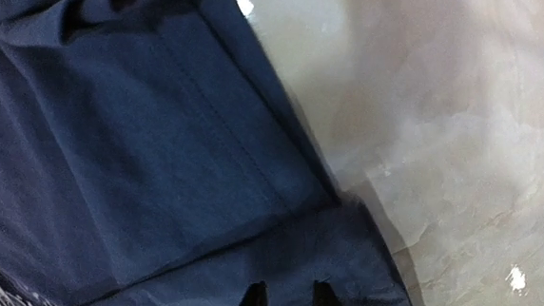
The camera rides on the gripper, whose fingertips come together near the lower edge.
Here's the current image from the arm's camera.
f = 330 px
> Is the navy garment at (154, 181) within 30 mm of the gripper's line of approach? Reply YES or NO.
NO
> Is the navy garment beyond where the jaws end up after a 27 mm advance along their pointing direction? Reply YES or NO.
YES
